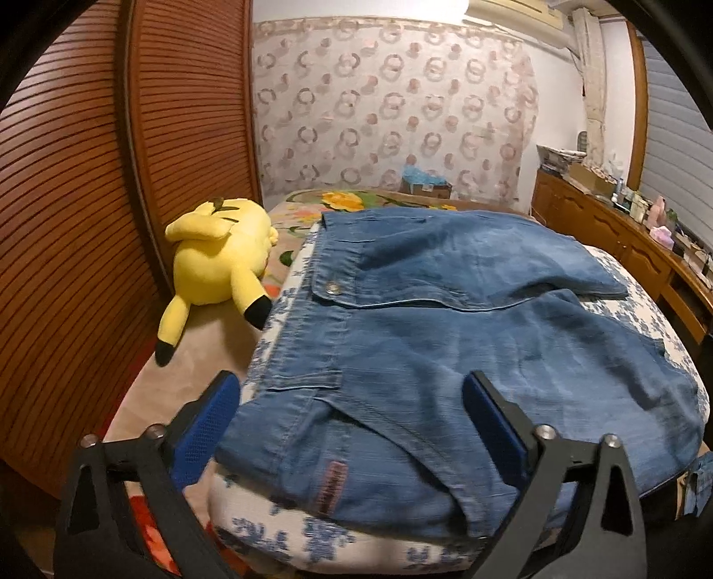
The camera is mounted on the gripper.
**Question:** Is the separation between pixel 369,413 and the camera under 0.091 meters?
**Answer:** no

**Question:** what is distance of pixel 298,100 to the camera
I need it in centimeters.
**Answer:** I'd say 159.8 centimeters.

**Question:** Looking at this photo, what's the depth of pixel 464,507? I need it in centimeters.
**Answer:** About 10.4 centimeters.

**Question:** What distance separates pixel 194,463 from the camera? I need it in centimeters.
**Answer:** That's 6.7 centimeters.

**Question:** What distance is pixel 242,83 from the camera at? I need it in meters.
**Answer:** 0.807 meters, roughly.

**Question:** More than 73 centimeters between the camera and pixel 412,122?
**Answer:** yes

